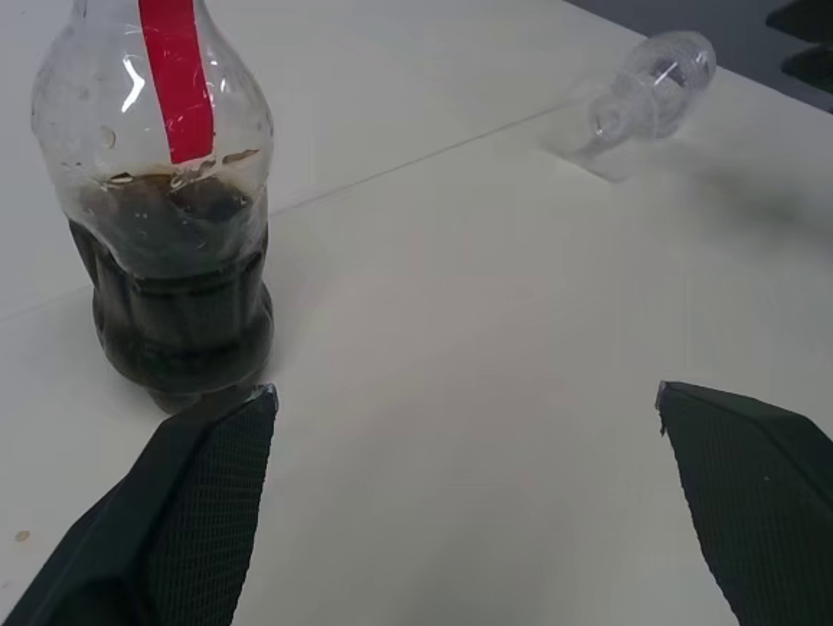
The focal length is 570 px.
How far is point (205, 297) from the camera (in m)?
0.174
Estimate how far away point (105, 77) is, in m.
0.140
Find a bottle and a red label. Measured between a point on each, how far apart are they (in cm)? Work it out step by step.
Bottle: at (153, 123), depth ≈ 14.5 cm
Red label: at (169, 22), depth ≈ 13.8 cm
Gap in the image plane ≈ 2.4 cm
Depth gap = 14.5 − 13.8 = 0.7 cm
Distance = √(gap in the image plane² + depth gap²) = √(2.4² + 0.7²) = 2.5 cm
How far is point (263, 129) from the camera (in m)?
0.170
